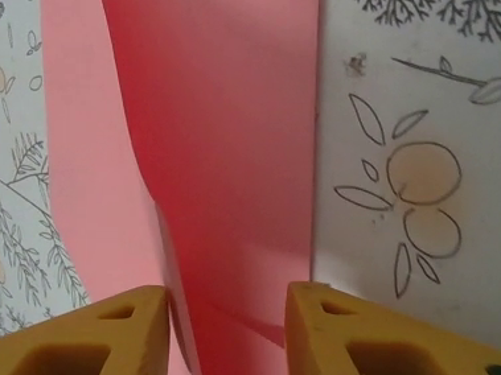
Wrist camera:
What is the lateral distance, with direction, from the gripper tips to the paper at (210, 69)?
left: 0.4cm
Along the line the hand is pointing, how far ahead of the fingertips does the paper at (210, 69) lie?
4.0cm
